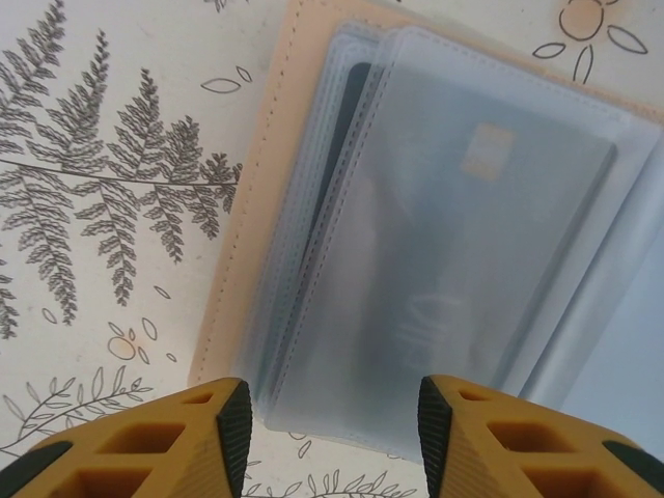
The distance from the camera to the card holder at <273, 197> is 10.4 centimetres.
The distance from the camera to pixel <18, 190> is 10.8 centimetres.
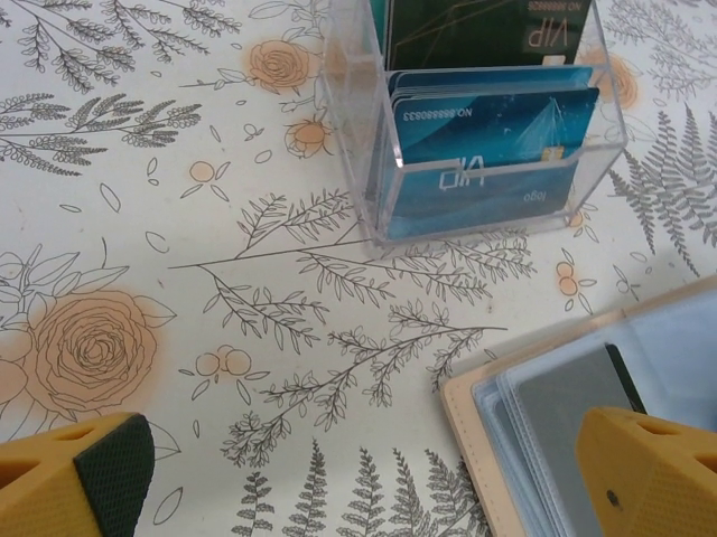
The distance from the camera to the card holder at <560, 414> is 17.3 centimetres.
The distance from the camera to pixel <495, 427> is 16.5 centimetres.
